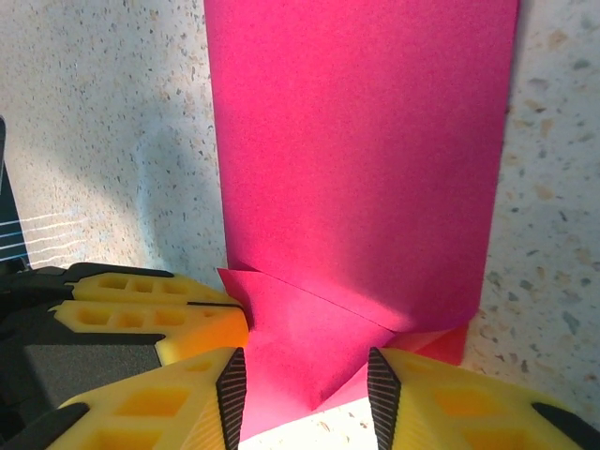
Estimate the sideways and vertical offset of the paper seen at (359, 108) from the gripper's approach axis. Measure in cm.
right by 1.3 cm / up by 5.9 cm
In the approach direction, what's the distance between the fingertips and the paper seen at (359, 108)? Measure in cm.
2.6 cm
